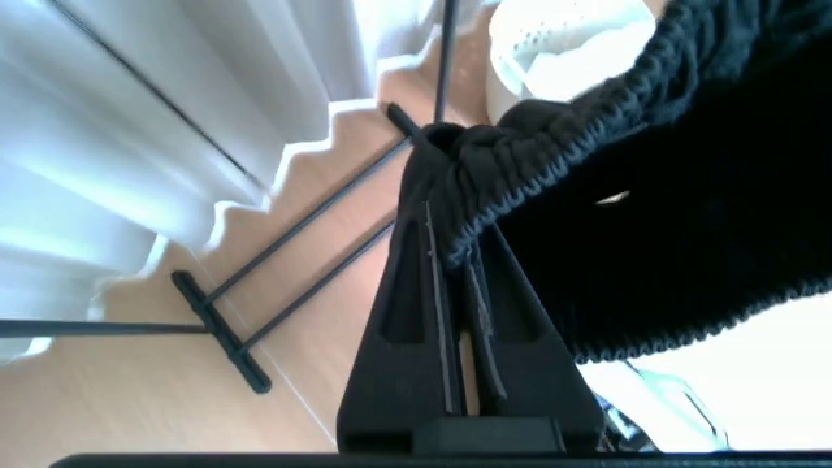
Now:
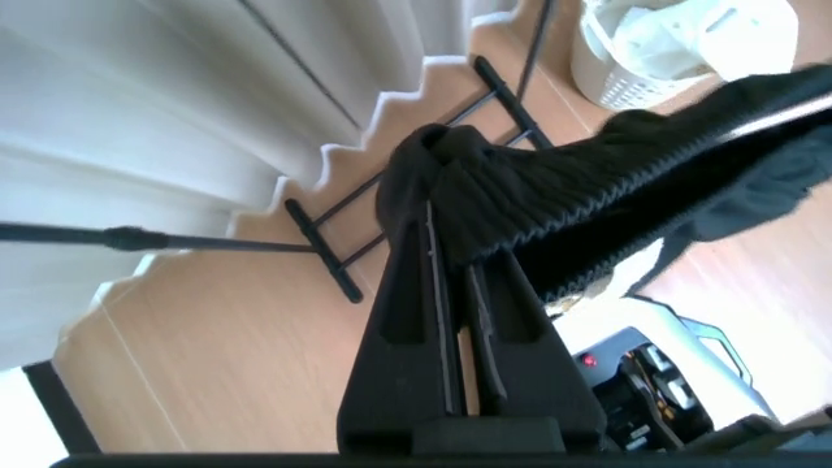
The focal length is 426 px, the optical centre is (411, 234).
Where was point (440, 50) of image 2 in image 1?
[344, 93]
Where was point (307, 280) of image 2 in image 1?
[199, 368]
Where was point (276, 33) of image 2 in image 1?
[117, 49]
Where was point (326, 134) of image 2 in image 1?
[221, 191]
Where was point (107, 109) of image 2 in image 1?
out of view
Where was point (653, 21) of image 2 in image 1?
[559, 60]
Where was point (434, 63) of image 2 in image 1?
[342, 109]
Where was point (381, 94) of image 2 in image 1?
[286, 146]
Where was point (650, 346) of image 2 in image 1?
[611, 409]
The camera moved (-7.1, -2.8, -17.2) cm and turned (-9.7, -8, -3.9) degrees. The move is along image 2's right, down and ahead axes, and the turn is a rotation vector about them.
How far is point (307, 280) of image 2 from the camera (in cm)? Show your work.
In image 1: (199, 368)
Lens distortion: small
With the camera's turn undone = (199, 368) rotated by (9.7, 8, 3.9) degrees = (269, 276)
Parallax in x = 269 - 307 = -38 px
Pixels from centre = 269 - 411 = -142 px
Depth = (focal length * move right - pixels from centre * move ahead) / parallax = (426 * (-7.1) - (-142) * (-17.2)) / (-38) = (-3024.6 - 2442.4) / (-38) = -5467 / (-38) = 143.9 cm
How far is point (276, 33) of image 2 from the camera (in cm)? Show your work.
In image 1: (117, 49)
Lens distortion: small
With the camera's turn undone = (117, 49) rotated by (9.7, 8, 3.9) degrees = (191, -43)
Parallax in x = 191 - 276 = -85 px
Pixels from centre = 191 - 411 = -220 px
Depth = (focal length * move right - pixels from centre * move ahead) / parallax = (426 * (-7.1) - (-220) * (-17.2)) / (-85) = (-3024.6 - 3784) / (-85) = -6808.6 / (-85) = 80.1 cm
